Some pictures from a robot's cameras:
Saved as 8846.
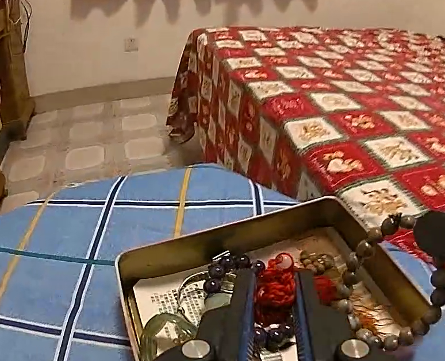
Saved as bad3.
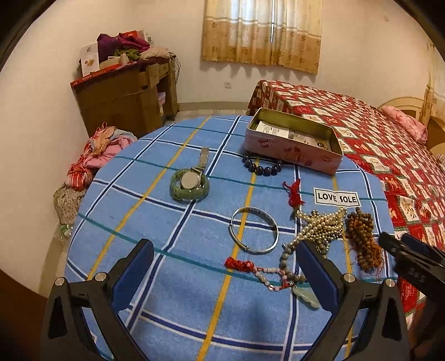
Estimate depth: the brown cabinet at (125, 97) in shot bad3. 87.2 cm
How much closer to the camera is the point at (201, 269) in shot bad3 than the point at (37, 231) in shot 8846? 15.1 cm
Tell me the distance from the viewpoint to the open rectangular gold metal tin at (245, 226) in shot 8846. 29.4 cm
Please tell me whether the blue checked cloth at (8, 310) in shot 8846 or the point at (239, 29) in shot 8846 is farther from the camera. the point at (239, 29) in shot 8846
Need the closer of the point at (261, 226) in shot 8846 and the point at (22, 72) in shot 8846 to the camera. the point at (261, 226) in shot 8846
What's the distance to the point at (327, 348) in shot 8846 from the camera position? 7.6 cm
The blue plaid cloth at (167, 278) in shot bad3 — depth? 16.4 cm
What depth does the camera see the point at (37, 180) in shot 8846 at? 140.5 cm
